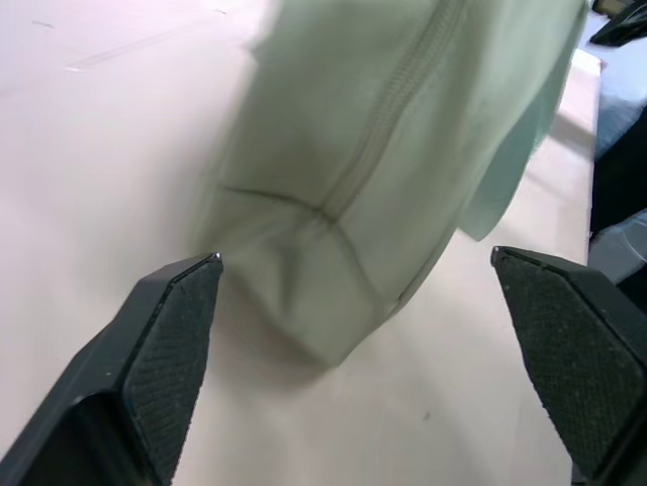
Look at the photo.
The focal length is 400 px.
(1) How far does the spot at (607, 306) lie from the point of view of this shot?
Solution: 0.068 m
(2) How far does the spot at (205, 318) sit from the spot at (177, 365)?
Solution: 0.019 m
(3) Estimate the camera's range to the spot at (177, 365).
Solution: 0.072 m
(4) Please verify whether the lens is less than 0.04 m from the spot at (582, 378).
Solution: no
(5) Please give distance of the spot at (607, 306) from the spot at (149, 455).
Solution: 0.080 m
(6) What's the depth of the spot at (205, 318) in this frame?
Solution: 0.090 m
